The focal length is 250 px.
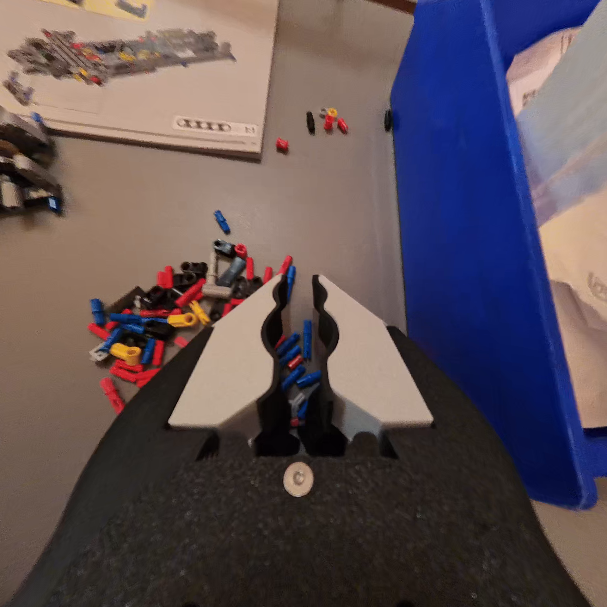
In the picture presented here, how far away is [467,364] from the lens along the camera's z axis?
0.349 ft

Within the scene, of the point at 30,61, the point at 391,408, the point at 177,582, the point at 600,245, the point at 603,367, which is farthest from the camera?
the point at 30,61

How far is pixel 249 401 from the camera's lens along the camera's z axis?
0.068m

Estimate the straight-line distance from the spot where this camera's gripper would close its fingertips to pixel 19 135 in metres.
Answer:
0.197

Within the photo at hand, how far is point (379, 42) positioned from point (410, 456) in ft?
1.102

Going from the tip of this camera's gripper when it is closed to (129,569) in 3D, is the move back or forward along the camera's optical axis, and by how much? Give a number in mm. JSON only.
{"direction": "back", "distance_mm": 113}

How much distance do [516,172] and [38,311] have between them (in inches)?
9.50

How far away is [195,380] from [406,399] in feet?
0.196

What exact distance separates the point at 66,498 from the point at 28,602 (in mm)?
134

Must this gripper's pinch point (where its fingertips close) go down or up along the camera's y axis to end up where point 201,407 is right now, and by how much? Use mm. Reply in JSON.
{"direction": "down", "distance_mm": 43}

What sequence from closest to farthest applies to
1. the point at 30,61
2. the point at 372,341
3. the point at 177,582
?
the point at 177,582 → the point at 372,341 → the point at 30,61

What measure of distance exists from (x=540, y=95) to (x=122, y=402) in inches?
8.63

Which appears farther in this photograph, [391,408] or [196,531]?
[391,408]

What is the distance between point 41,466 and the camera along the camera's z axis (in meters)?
0.133

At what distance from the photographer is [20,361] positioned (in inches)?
5.66

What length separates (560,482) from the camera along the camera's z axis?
0.216 feet

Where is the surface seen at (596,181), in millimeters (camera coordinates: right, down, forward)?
(83, -34, 72)

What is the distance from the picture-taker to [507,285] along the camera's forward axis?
8.6cm

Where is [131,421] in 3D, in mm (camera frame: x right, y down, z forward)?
(-43, 30, 64)

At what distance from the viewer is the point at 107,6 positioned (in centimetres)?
20.9

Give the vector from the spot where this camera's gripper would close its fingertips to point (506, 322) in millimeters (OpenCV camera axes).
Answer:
(69, 22, -67)

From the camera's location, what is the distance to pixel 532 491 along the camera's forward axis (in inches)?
2.90

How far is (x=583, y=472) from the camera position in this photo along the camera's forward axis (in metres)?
0.061

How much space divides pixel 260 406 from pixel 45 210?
8.06 inches

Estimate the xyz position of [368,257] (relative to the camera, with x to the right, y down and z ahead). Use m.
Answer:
(0.047, -0.034, 0.184)

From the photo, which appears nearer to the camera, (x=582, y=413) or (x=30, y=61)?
(x=582, y=413)

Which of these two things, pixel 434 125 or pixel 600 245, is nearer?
pixel 600 245
